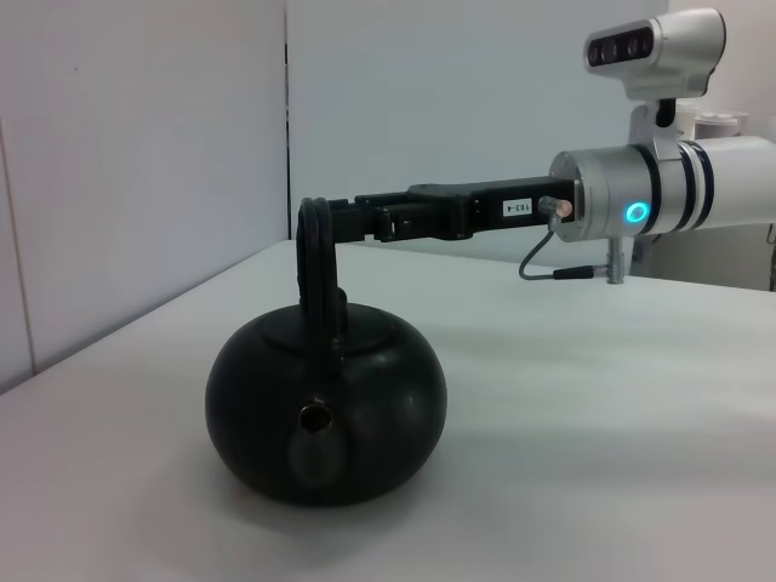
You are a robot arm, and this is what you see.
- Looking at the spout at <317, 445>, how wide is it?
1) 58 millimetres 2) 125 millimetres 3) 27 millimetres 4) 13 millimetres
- 3)
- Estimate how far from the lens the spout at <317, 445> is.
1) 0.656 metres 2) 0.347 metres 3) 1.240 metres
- 2)
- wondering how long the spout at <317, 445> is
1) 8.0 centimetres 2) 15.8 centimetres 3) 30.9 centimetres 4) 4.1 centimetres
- 4)
